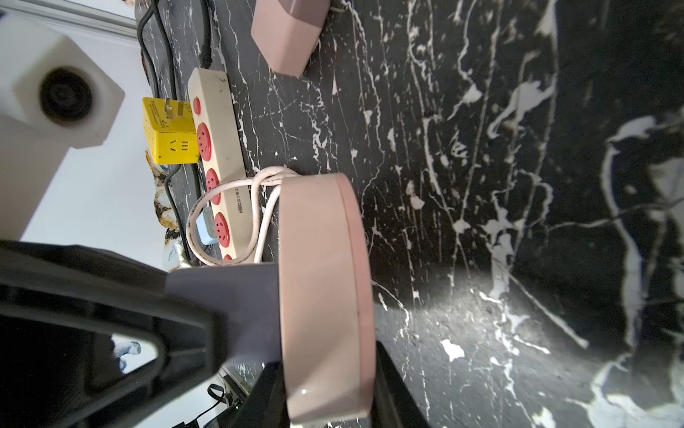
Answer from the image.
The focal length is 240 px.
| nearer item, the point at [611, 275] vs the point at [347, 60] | The point at [611, 275] |
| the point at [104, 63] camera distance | 21.7 inches |
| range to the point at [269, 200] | 7.6 inches |
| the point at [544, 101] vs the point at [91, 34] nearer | The point at [544, 101] |
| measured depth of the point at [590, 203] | 2.9 inches |
